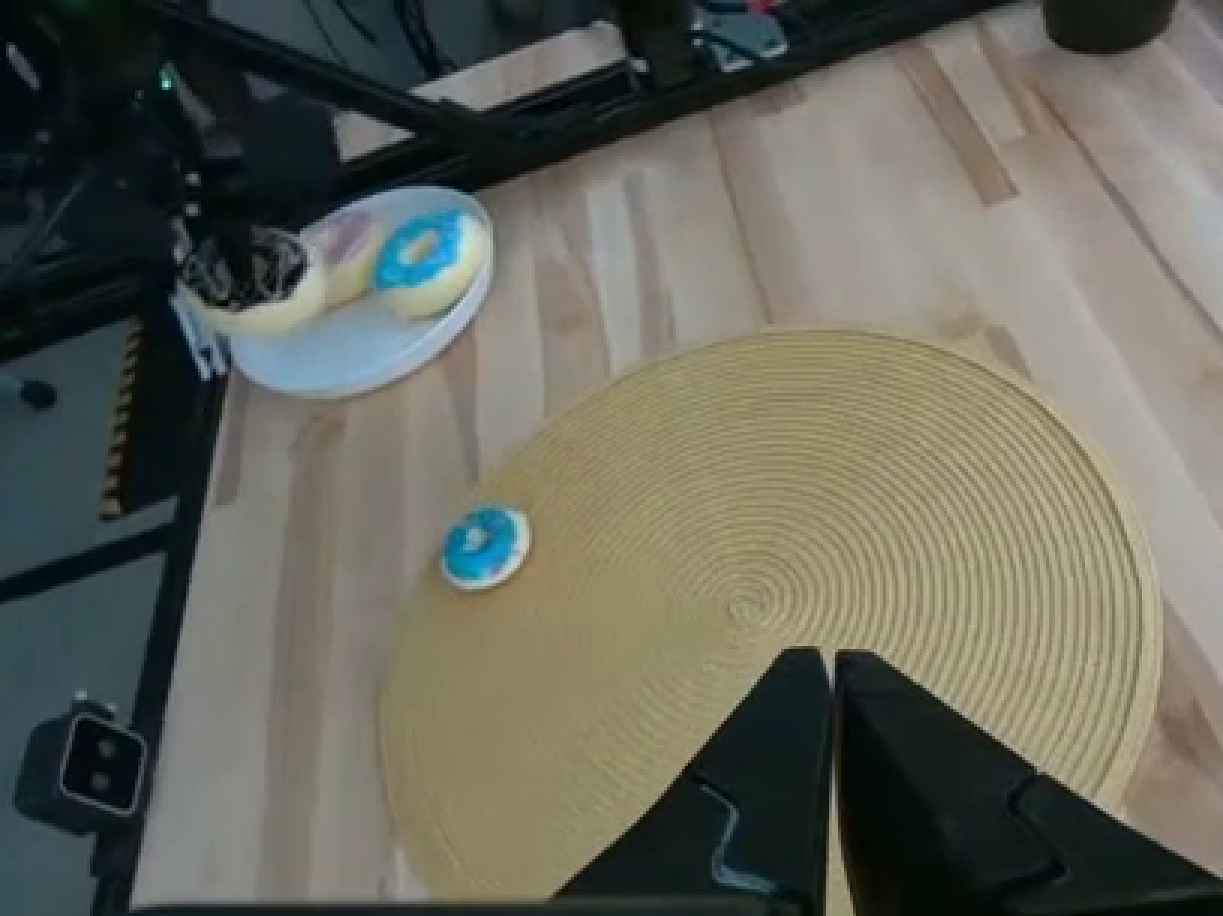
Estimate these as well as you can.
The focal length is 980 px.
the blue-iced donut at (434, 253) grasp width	82 mm
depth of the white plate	639 mm
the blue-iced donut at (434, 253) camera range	635 mm
